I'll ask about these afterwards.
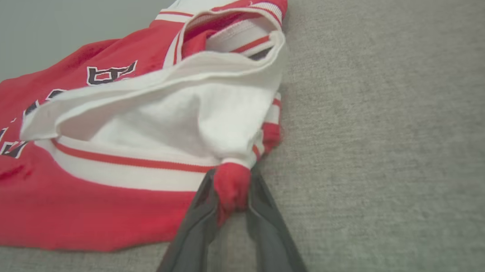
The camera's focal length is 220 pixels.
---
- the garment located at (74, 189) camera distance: 10.1 centimetres.
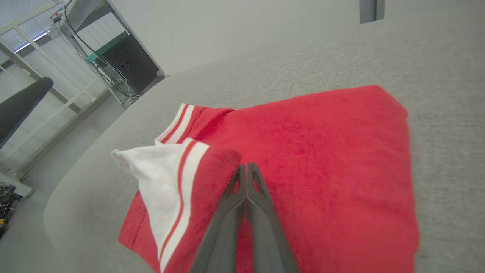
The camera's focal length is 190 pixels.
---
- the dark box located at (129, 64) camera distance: 185.8 centimetres.
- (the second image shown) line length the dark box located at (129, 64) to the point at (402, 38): 224.5 centimetres.
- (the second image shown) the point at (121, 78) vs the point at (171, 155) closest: The point at (171, 155).
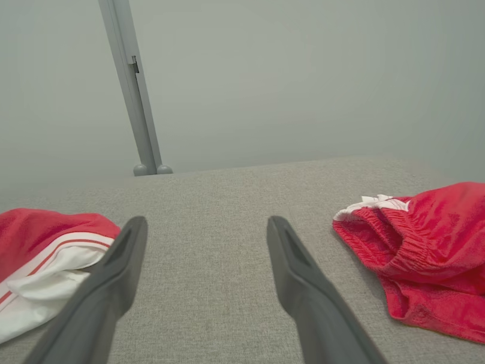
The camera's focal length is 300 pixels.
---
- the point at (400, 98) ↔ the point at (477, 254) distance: 57.2 centimetres.
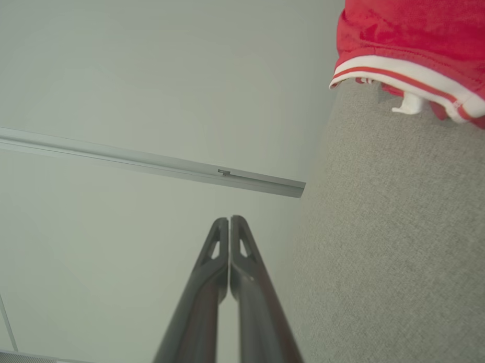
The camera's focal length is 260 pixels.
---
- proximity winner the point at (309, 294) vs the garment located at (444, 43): The garment located at (444, 43).
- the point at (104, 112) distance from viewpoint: 66.2 centimetres.
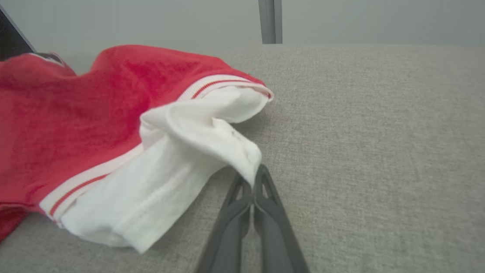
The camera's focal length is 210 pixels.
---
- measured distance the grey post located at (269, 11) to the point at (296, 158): 53.4 centimetres.
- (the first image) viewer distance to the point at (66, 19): 64.0 centimetres.
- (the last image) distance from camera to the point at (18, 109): 11.1 centimetres.
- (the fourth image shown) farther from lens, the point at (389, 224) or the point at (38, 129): The point at (38, 129).
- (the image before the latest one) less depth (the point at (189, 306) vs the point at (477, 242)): The point at (189, 306).
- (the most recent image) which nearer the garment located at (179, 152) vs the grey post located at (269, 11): The garment.
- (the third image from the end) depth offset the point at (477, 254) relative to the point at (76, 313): 16.5 centimetres.
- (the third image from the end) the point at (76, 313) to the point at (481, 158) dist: 97.3 centimetres.
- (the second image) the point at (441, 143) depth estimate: 11.1 centimetres.
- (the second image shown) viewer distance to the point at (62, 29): 135.4 centimetres.
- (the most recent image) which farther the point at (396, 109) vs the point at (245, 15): The point at (245, 15).
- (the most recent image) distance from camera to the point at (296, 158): 13.4 centimetres.
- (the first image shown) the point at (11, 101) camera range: 21.7 centimetres.
